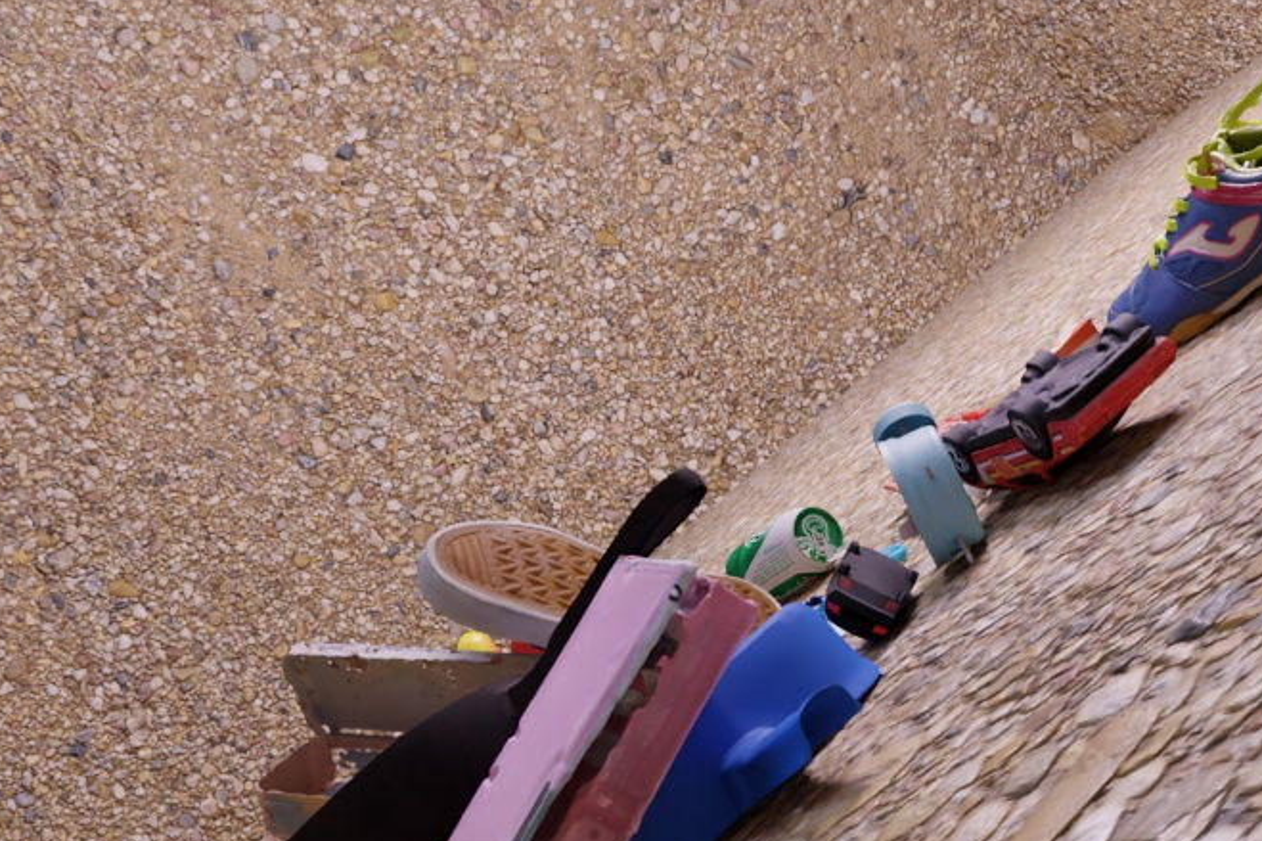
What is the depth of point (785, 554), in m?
1.270
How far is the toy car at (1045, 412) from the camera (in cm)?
93.1
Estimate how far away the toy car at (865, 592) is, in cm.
92.2
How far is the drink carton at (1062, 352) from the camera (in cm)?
107.1
